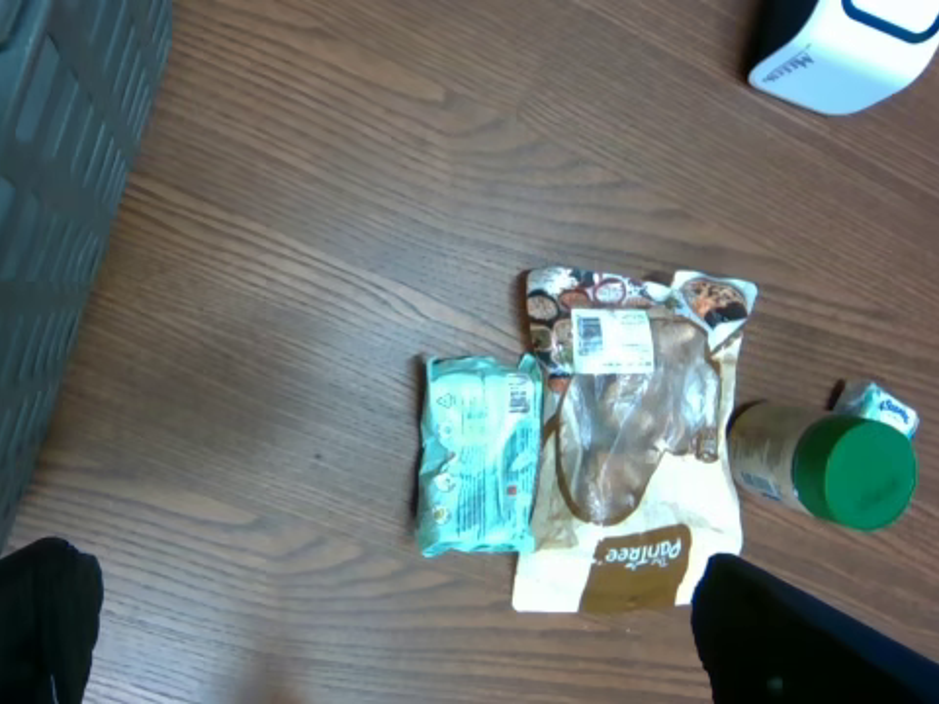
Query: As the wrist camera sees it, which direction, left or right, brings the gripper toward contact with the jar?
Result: right
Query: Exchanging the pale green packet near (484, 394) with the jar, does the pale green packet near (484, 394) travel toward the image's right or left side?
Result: right
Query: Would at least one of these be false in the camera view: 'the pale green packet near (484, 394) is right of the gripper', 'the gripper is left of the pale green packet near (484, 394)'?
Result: no
